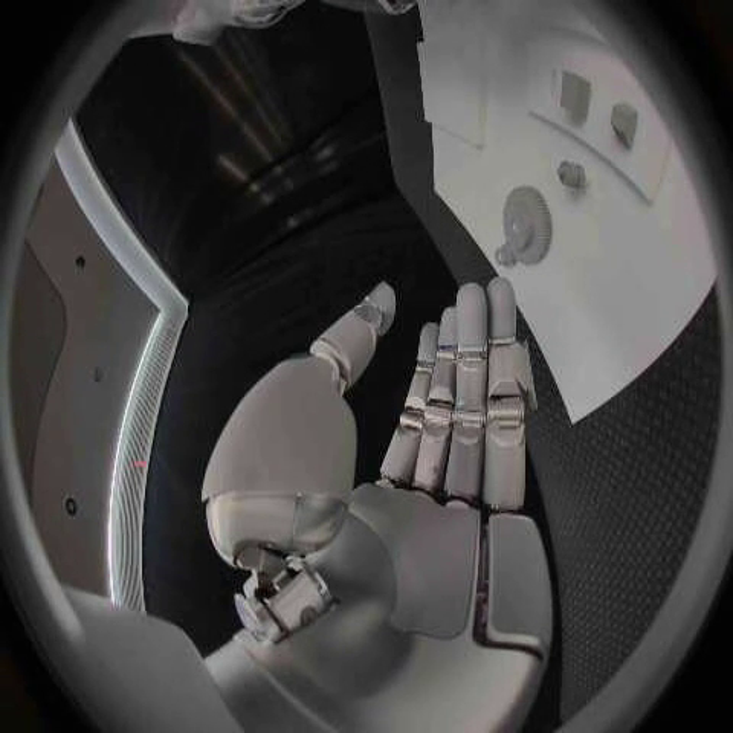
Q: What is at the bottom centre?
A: It is the palm of a robotic hand.
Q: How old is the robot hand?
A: Can't tell from the photo.
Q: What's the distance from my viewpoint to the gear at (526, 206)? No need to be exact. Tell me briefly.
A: That's 0.13 m.
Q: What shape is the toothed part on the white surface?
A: Round, with a toothed edge.
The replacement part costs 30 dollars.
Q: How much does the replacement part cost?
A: The replacement part costs 30 dollars.
